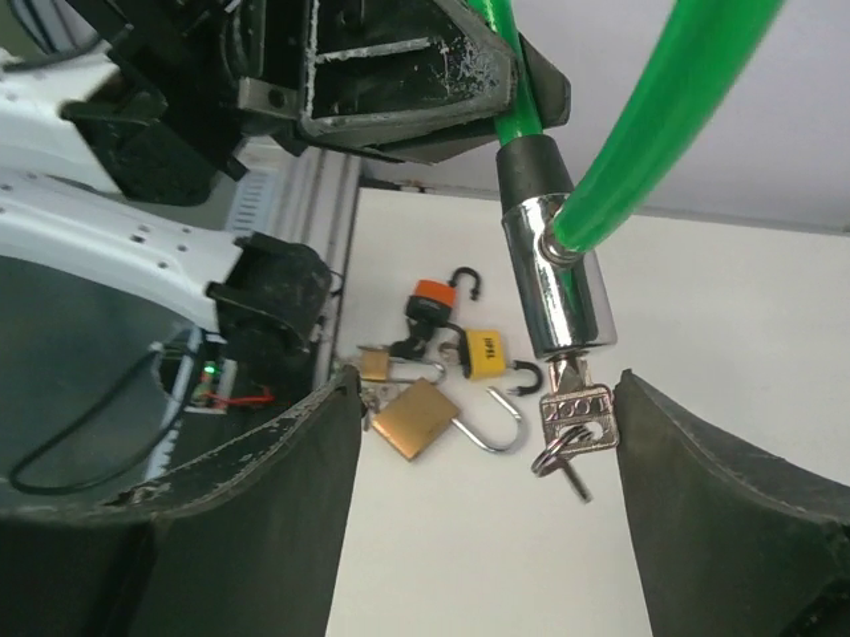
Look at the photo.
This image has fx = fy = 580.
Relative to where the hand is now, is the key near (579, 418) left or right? right
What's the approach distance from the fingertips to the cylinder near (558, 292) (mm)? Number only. 10
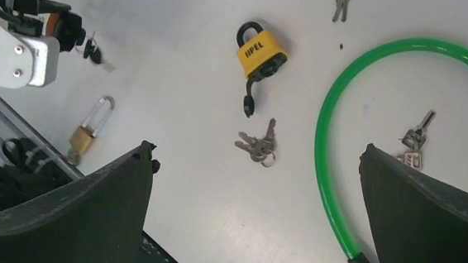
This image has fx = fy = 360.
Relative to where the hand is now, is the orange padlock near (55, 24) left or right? left
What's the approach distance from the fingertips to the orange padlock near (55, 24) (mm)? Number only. 260
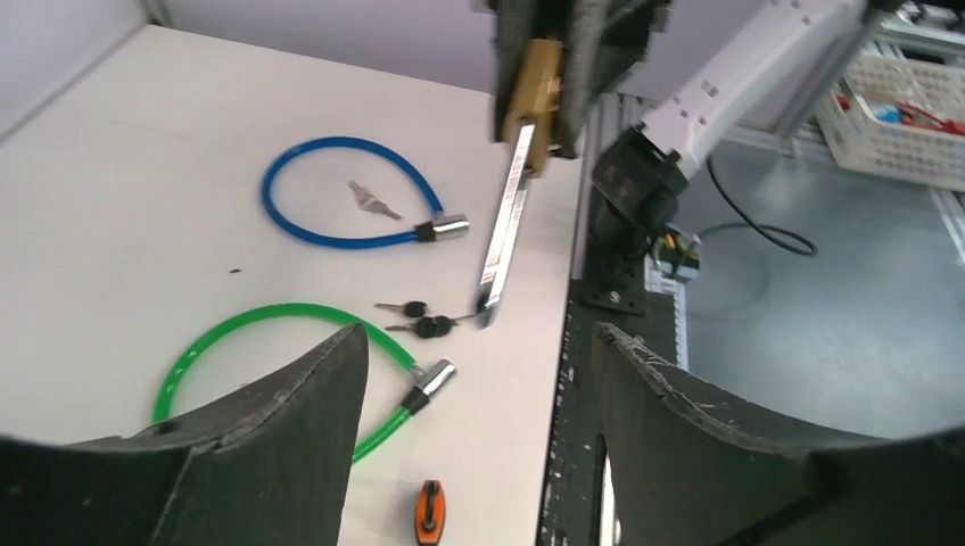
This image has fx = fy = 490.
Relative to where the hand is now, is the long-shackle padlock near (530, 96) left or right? right
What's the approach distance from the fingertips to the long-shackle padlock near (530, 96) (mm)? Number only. 35
